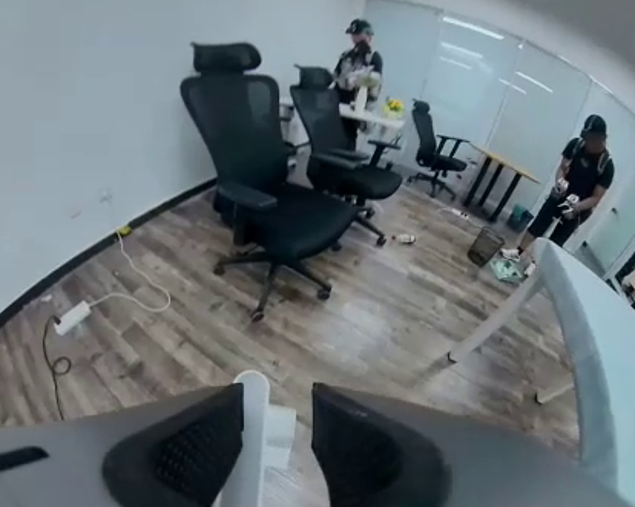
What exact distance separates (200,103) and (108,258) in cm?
115.9

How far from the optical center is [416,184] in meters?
2.90

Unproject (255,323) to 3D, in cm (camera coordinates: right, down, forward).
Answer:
(-29.5, 34.1, 105.1)

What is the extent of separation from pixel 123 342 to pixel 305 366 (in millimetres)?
870

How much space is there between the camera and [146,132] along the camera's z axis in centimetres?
119.1

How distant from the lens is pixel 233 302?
3.656 ft

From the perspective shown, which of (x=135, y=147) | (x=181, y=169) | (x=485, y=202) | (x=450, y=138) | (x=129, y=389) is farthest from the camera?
(x=485, y=202)

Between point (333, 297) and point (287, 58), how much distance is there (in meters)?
2.40

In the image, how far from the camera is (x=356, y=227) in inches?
72.63

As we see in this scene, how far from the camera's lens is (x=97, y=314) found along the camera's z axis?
85.2 cm

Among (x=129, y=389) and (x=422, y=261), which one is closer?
(x=129, y=389)

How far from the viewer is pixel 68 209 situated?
2.883ft

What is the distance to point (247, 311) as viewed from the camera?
3.587ft

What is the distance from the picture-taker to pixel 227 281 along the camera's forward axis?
1213 mm

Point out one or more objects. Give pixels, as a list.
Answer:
- white tube handle (240, 481)

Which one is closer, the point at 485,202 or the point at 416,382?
the point at 416,382

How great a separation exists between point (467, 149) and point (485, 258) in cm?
190.4

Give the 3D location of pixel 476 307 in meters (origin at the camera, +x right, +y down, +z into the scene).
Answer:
(1.093, 0.342, 1.439)
